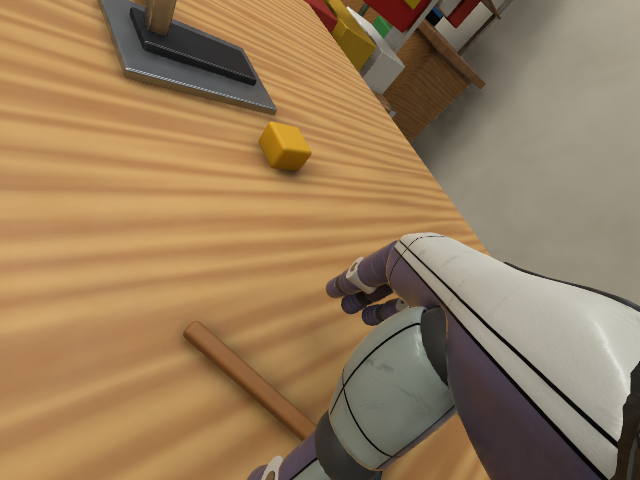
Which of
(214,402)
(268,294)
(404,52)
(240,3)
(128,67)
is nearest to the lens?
(214,402)

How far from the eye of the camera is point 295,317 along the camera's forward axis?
21.9cm

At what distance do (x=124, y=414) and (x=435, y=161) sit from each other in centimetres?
280.9

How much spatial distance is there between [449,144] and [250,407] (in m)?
2.752

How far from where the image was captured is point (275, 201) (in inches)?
10.90

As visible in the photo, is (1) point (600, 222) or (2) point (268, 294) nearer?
(2) point (268, 294)

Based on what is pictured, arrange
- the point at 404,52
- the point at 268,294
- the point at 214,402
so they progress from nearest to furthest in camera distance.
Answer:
the point at 214,402 < the point at 268,294 < the point at 404,52

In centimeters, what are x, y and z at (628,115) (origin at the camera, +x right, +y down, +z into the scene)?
(187.1, -75.5, 177.0)

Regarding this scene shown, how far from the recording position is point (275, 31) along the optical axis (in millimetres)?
530

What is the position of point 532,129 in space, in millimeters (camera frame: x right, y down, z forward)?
(1526, -794, 2097)

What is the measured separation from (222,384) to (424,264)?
13.5cm

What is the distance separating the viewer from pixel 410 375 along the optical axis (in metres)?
0.073

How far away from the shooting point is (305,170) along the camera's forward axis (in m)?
0.337

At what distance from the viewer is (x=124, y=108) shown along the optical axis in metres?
0.231

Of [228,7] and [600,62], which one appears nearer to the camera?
[228,7]

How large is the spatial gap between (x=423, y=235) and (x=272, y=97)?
0.343m

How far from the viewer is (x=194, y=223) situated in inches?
8.33

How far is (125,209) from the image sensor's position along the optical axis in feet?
0.614

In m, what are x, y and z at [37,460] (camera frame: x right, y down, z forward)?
(-0.109, 0.085, 0.113)

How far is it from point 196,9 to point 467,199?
8.141 ft

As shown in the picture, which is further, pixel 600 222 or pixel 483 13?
pixel 483 13

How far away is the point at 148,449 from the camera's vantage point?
13.3cm

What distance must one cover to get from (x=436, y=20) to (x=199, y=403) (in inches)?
106.98
